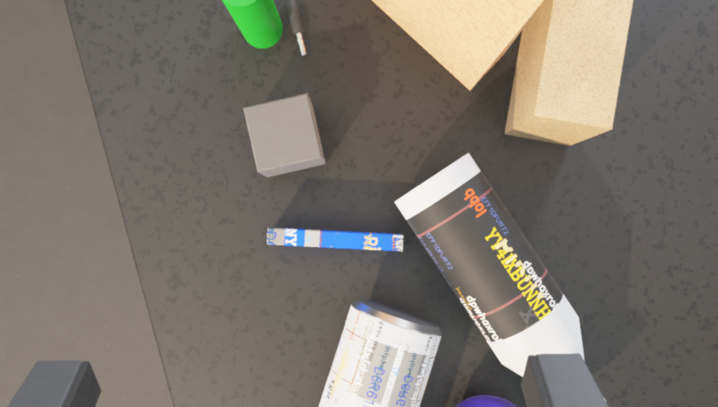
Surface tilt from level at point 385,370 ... 0 degrees
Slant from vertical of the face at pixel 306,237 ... 90 degrees
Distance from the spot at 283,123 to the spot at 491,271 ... 17.2 centimetres
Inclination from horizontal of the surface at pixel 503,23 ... 90 degrees
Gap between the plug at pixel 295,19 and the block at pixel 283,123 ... 3.8 centimetres
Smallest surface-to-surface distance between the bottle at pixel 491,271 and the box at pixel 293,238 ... 0.7 centimetres
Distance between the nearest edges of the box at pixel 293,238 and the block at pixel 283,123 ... 3.8 centimetres
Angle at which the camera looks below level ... 88 degrees
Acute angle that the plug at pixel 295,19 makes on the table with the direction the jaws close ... 76 degrees
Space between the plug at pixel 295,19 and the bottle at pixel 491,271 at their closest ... 13.0 centimetres
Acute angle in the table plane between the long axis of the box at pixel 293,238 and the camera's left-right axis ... 3 degrees
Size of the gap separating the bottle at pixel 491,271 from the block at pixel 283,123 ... 5.9 centimetres
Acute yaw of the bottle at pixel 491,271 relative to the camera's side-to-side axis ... 57 degrees
